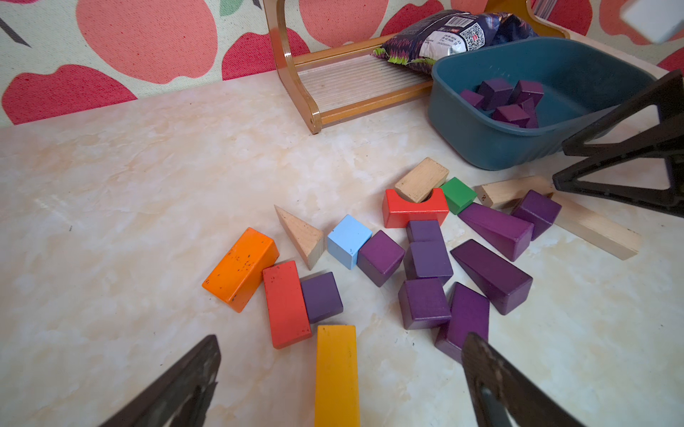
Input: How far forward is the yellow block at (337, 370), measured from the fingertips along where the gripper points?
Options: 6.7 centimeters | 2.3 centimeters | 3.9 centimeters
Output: 3.9 centimeters
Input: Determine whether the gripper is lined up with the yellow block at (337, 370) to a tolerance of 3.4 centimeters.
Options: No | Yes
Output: No
